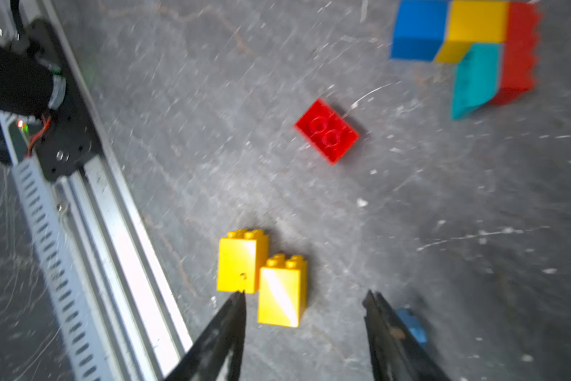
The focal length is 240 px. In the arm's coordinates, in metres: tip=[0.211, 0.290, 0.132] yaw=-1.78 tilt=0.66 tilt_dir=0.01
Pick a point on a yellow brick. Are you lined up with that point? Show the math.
Yellow brick: pixel (244, 248)
Spot straight below the gripper: (333, 253)
Offset right in the picture ≈ -0.070 m
Offset up in the picture ≈ 0.006 m
Picture right, in the arm's axes = (cos(yaw), sin(yaw)) = (cos(-1.78), sin(-1.78)) = (-0.208, -0.978)
Picture up, in the arm's axes = (-sin(yaw), cos(yaw)) = (0.978, -0.208)
Move = offset right × picture right + offset up × picture up = -0.070 × (-0.208, -0.978) + 0.006 × (0.978, -0.208) = (0.020, 0.067) m
Target = tip + move = (0.211, 0.290) + (0.020, 0.067) = (0.231, 0.357) m
Distance to move = √(0.020² + 0.067²) = 0.070 m
Lined up (within 0.02 m)? 0.070 ≥ 0.02, so no
